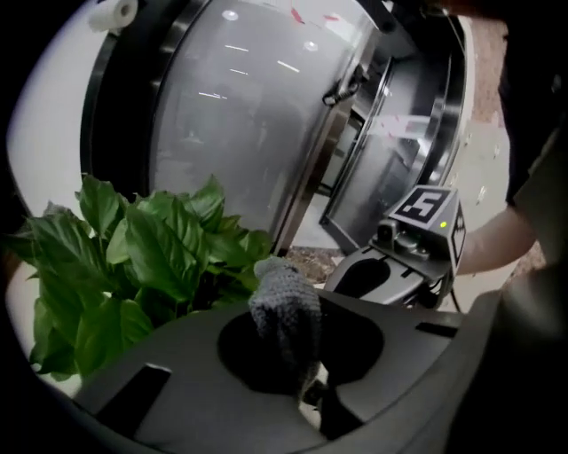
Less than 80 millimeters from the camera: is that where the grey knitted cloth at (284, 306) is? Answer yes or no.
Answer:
Yes
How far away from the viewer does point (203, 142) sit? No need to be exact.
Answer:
Point (203, 142) sits about 377 millimeters away.
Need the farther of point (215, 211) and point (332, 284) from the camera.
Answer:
That would be point (215, 211).
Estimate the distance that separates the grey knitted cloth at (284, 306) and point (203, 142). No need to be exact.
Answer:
About 541 millimeters apart.
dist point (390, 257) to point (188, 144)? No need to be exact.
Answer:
I'd say 602 millimeters.
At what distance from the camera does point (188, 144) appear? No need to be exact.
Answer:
Approximately 360 millimeters.
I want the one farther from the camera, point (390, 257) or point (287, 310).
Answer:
Point (390, 257) is farther.
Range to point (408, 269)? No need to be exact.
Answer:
Approximately 96 millimeters.
